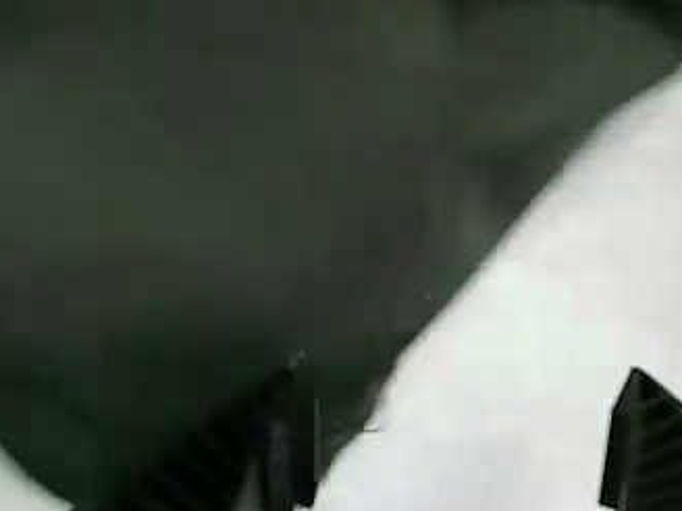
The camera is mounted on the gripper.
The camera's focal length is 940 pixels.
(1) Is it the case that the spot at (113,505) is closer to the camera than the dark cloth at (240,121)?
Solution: Yes.
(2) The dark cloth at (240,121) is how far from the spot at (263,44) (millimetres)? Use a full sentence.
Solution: The estimated distance from the dark cloth at (240,121) to the spot at (263,44) is 14 millimetres.
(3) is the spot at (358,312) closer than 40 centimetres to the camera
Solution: Yes.
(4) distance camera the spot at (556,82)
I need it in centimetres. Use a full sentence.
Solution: In this image, the depth of the spot at (556,82) is roughly 15.8 centimetres.
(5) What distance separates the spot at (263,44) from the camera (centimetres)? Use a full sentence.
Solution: The spot at (263,44) lies at roughly 16.3 centimetres from the camera.
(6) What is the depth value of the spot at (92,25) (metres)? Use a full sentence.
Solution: Measured from the camera, the spot at (92,25) is 0.164 metres away.
